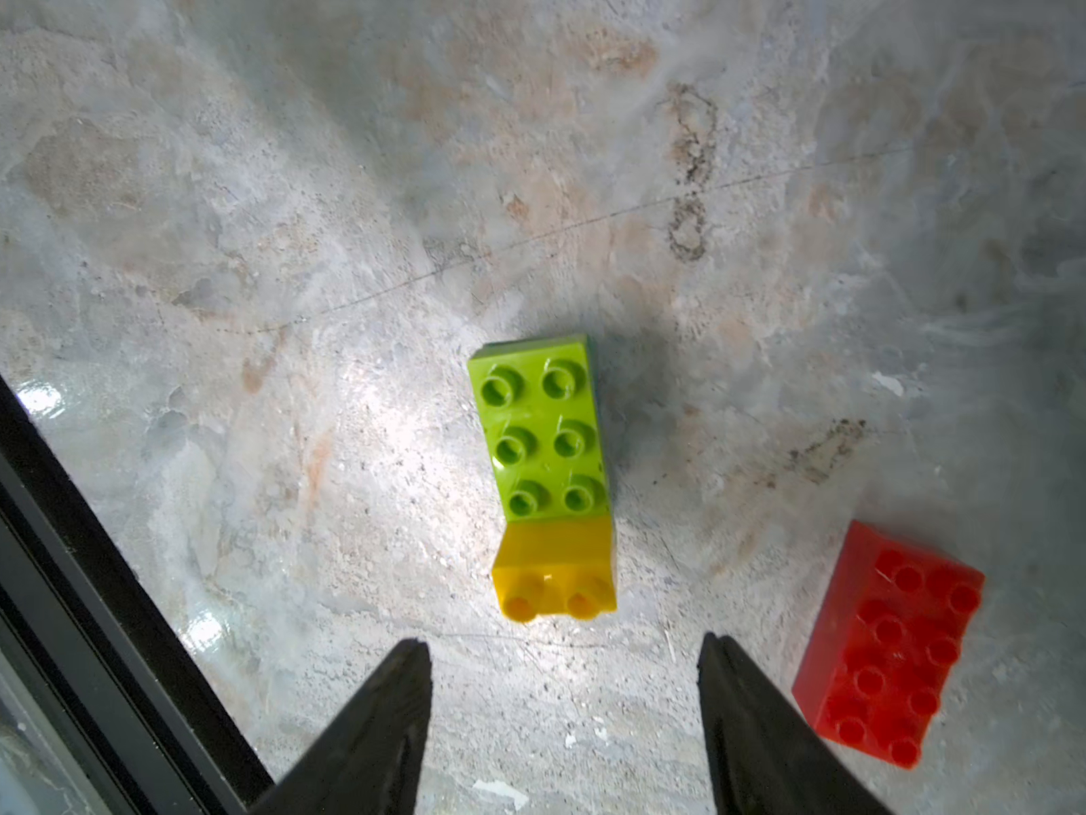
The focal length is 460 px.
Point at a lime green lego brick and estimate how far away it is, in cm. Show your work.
Position in the image: (532, 383)
Endpoints: (486, 437), (597, 421)
Size in the image = √((597 - 486)² + (437 - 421)²) = 112 px
True size ≈ 3.0 cm
Depth = focal length × true size / size in the image = 460 × 3.0 / 112 = 12.3 cm
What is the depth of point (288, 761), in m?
0.193
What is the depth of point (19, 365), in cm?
18.7
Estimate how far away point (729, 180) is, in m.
0.154
